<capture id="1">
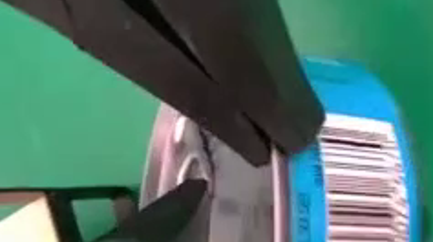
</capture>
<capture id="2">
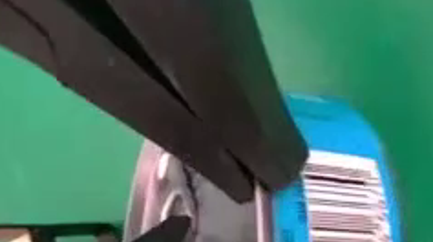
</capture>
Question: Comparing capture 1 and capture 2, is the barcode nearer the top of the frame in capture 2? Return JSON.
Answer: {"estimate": "no"}

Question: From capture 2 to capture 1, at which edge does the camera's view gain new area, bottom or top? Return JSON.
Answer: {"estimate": "bottom"}

